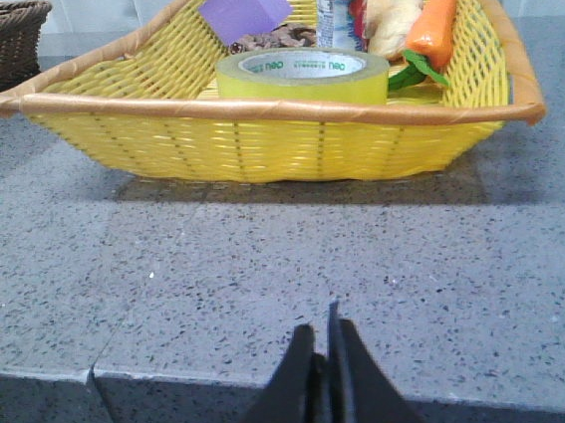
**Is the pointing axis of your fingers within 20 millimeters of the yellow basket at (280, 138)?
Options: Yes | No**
No

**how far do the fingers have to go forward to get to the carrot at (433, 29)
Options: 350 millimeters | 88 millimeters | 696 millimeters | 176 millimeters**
350 millimeters

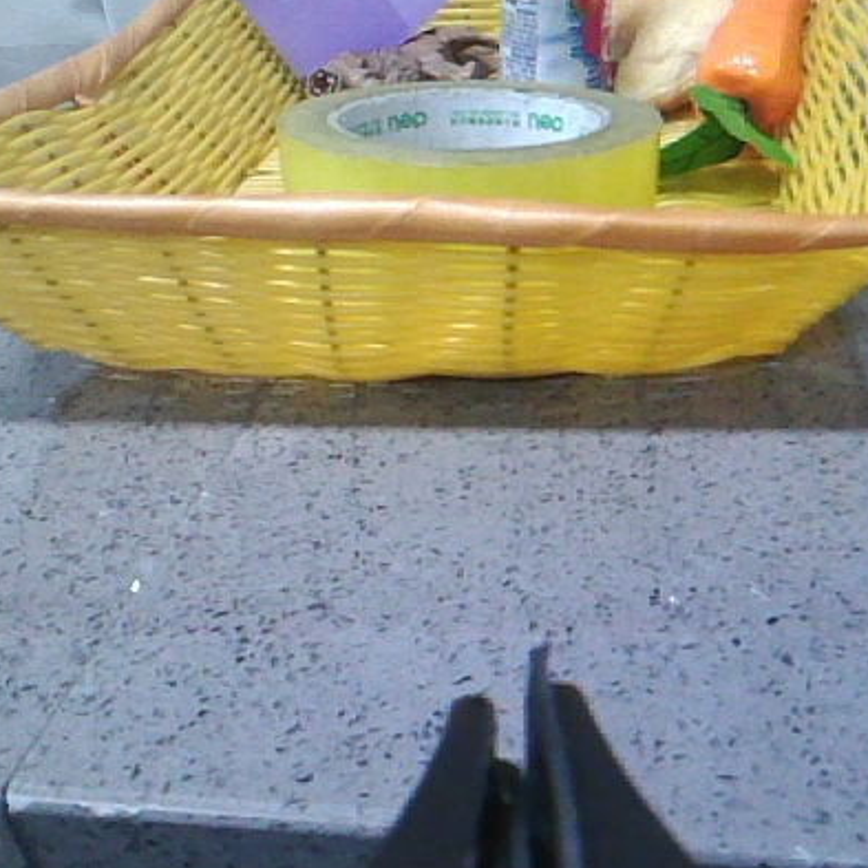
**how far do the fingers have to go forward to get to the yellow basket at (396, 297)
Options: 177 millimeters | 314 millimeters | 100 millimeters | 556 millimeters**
177 millimeters

